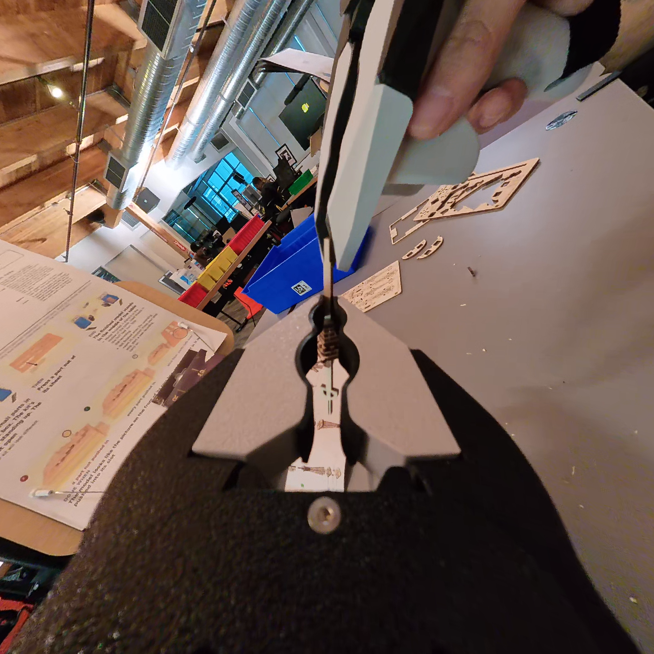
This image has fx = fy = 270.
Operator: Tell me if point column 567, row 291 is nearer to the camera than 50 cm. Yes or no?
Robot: Yes.
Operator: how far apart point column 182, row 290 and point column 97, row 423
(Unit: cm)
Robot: 319.6 cm.
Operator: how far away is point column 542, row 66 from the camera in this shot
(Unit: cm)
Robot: 11.8 cm.
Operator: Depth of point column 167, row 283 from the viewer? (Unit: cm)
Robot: 321.8 cm.
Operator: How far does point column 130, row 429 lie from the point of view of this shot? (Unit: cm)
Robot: 36.4 cm.
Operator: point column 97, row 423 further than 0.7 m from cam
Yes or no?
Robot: No.
